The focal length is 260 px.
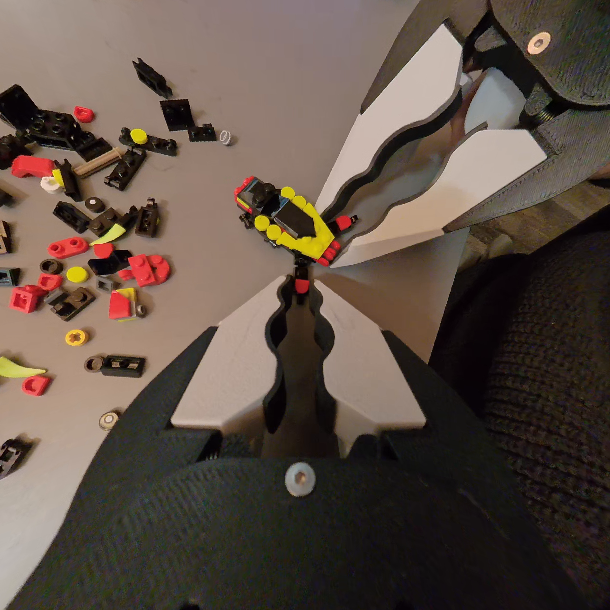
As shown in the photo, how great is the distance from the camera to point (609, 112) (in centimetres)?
8.5

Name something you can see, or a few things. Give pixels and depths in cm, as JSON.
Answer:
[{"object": "grey tabletop", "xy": [231, 66], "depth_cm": 17.9}, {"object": "thin black-and-red limb", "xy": [301, 286], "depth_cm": 15.1}]

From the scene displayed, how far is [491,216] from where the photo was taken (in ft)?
0.351

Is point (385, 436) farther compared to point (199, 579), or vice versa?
point (385, 436)

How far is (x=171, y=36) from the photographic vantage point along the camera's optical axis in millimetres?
172

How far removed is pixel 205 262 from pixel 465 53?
151 mm

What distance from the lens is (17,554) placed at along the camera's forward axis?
101 mm

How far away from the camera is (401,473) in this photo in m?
0.051

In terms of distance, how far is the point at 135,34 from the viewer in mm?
165

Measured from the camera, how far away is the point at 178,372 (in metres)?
0.077

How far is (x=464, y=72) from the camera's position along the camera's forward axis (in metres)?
0.113

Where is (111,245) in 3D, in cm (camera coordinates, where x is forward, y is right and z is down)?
(13.2, -10.0, -3.1)

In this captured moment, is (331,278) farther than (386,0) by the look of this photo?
No

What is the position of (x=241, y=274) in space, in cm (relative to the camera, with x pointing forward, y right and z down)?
(14.9, -3.7, -1.7)

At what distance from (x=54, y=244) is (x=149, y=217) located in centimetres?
4.4

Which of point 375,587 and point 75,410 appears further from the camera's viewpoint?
point 75,410

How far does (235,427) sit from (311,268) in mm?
112

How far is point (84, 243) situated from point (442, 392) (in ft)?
0.558
